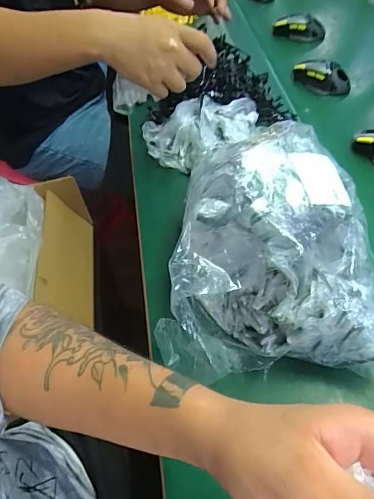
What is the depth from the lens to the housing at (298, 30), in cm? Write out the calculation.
Edge pixels: (272, 27), (325, 31)
Actual size across the view: about 11.2 cm
Apparent size = sqrt((325 - 272)^2 + (31 - 27)^2) = 53 px
Focal length: about 380 px
Distance from the camera = focal length * actual size / apparent size = 380 * 11.2 / 53 = 80.3 cm
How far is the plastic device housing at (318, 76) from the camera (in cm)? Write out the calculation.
Edge pixels: (292, 75), (349, 80)
Actual size across the view: about 10.6 cm
Apparent size = sqrt((349 - 292)^2 + (80 - 75)^2) = 57 px
Distance from the camera = focal length * actual size / apparent size = 380 * 10.6 / 57 = 70.7 cm
